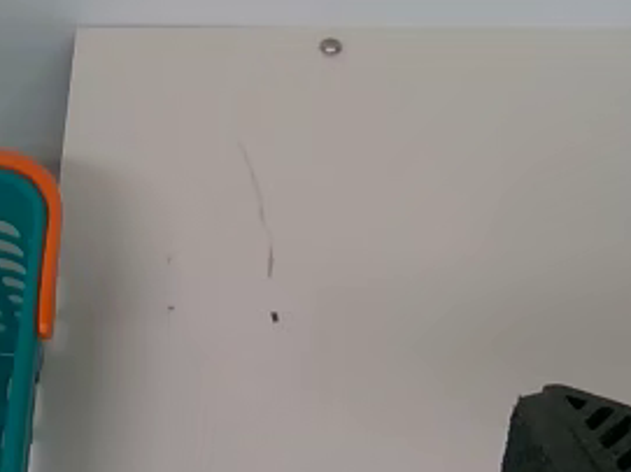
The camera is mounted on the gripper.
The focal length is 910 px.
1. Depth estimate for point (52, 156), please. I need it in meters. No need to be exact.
0.73 metres
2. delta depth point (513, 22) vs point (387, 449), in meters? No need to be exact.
0.18 metres
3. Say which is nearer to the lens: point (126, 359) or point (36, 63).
point (126, 359)
